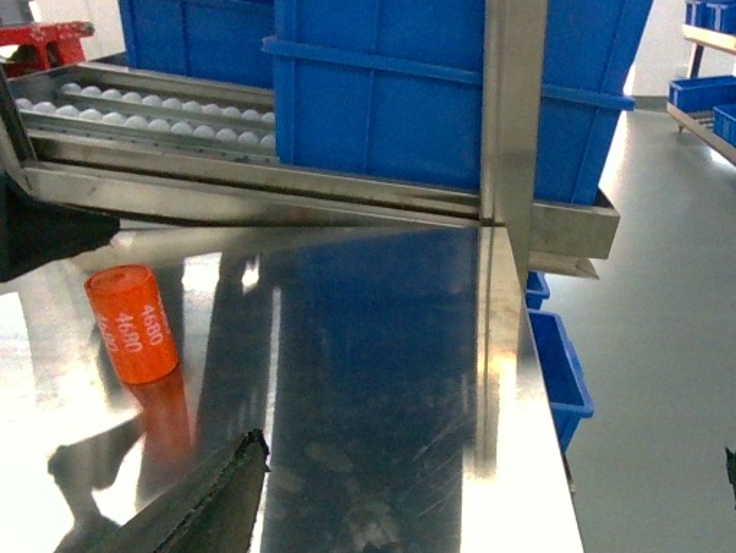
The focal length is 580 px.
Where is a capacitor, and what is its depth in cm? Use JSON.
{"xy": [134, 324], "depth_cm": 42.8}
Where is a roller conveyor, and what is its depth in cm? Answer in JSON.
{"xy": [146, 110], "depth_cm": 102.7}
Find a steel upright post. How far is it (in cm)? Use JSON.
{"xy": [515, 88], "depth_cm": 65.8}
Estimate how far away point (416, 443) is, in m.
0.401
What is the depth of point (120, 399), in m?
0.439
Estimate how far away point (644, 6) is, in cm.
68.4
